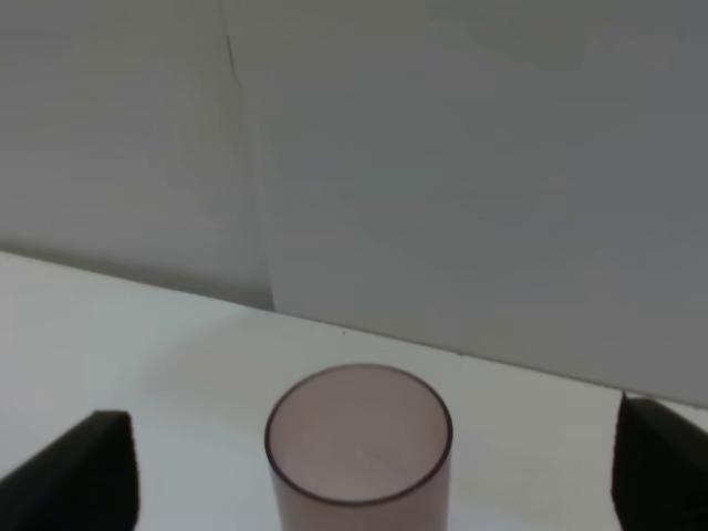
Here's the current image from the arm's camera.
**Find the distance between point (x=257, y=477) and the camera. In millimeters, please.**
357

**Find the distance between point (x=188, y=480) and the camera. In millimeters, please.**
356

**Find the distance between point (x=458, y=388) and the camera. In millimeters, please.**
410

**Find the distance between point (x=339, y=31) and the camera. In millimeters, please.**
363

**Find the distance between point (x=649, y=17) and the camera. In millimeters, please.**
292

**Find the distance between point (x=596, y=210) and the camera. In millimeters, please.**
348

